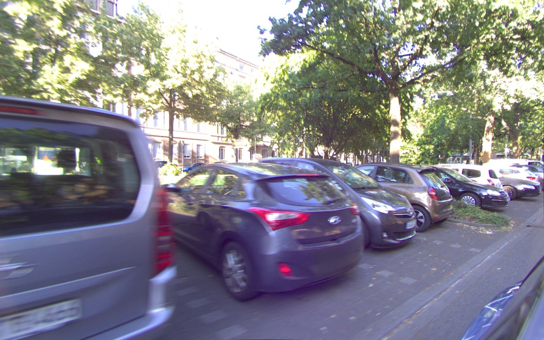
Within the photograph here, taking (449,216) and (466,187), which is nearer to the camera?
(449,216)

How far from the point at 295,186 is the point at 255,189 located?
506 millimetres

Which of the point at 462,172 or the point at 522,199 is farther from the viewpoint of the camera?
the point at 522,199

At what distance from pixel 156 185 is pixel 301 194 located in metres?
2.17

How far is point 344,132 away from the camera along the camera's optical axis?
1868 centimetres

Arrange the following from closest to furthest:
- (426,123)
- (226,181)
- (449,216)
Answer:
(226,181), (449,216), (426,123)

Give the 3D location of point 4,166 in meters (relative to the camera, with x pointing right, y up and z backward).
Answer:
(-1.38, 0.00, -1.47)

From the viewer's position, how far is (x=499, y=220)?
23.9ft

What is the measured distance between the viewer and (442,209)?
21.0 feet

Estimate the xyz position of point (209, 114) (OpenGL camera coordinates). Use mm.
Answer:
(-6272, 5377, -30090)

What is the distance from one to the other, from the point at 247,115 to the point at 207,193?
2894cm

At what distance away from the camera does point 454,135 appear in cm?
3339

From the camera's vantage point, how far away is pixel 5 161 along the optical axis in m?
1.45

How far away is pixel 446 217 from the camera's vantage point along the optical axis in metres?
7.35

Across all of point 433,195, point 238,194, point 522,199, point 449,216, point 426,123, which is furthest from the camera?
point 426,123

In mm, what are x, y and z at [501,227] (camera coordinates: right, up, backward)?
(5832, -1453, -7051)

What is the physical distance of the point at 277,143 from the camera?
17443 millimetres

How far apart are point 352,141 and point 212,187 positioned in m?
18.1

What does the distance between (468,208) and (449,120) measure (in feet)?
110

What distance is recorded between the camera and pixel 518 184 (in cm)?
1256

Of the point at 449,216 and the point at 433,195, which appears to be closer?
the point at 433,195

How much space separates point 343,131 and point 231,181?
1523cm

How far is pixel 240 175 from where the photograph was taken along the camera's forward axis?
3.50 metres
